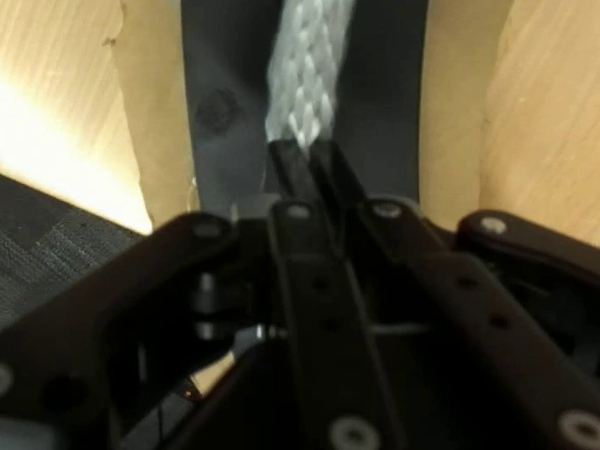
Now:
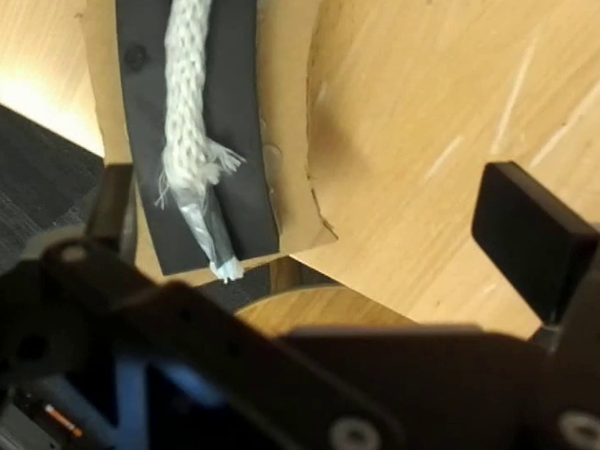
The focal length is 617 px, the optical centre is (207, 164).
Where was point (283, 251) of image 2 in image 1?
hidden
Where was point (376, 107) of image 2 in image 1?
[535, 143]
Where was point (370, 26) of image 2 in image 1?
[534, 28]
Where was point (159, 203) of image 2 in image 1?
hidden
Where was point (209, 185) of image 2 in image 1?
hidden
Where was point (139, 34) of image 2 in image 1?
[227, 72]
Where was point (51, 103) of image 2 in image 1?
[59, 163]
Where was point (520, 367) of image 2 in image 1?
on the gripper
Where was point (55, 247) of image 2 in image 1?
on the gripper
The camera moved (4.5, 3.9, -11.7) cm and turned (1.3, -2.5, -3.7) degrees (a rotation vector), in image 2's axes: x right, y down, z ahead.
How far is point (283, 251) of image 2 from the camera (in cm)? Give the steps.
In image 1: hidden, so can't triangulate
Depth by eye: about 32.6 cm
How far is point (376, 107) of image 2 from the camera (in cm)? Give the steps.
In image 1: (535, 143)
Lens distortion: small
Corrected for the turn = (535, 143) rotated by (-1.3, 2.5, 3.7) degrees = (571, 179)
Shift in x = 571 - 376 = 195 px
Pixels from centre = 571 - 207 = 364 px
Depth = (focal length * move right - pixels from centre * move ahead) / shift = (617 * 4.5 - 364 * (-11.7)) / 195 = (2776.5 - (-4258.8)) / 195 = 7035.3 / 195 = 36.1 cm
